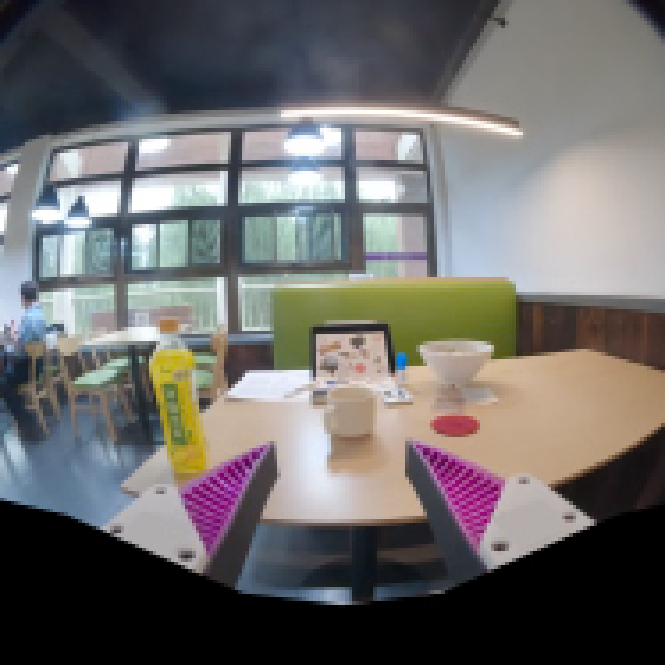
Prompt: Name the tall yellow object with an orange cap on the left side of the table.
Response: A drink bottle

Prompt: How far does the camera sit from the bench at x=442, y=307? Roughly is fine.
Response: 1.5 m.

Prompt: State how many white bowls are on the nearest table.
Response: There is one white bowl on the nearest table.

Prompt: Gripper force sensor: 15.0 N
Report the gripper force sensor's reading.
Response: 15.0 N

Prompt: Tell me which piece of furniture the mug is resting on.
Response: The mug is resting on the light wooden table.

